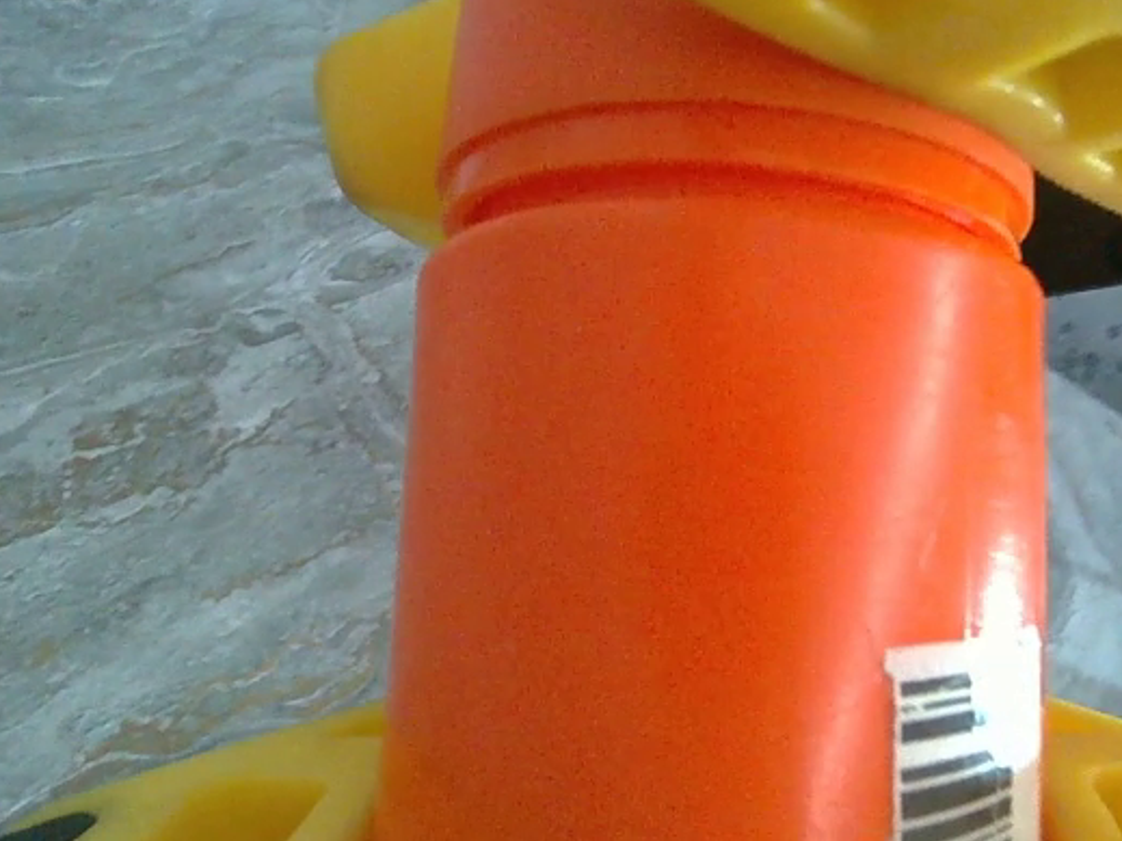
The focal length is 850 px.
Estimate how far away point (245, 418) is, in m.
0.333
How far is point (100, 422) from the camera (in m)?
0.309
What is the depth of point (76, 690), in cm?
25.8
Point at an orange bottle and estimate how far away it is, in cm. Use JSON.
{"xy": [723, 515], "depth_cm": 5.2}
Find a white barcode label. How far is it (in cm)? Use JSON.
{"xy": [967, 736], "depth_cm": 5.5}
